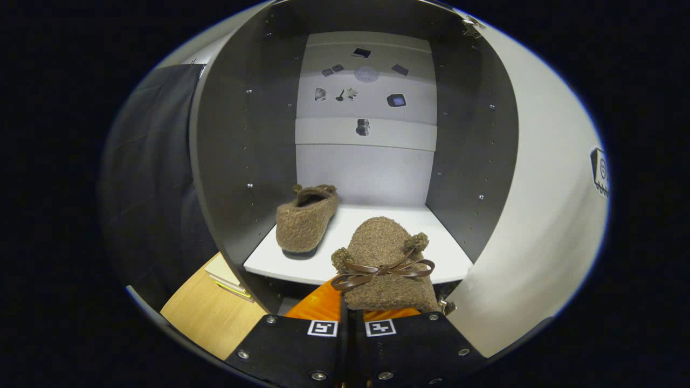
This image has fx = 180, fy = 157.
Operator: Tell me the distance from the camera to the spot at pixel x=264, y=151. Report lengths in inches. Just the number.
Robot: 10.2
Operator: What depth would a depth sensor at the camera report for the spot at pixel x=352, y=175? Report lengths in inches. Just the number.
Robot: 16.5
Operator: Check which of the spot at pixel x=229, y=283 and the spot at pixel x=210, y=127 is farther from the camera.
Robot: spot at pixel x=229, y=283
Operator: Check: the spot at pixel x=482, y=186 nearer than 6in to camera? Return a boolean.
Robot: false
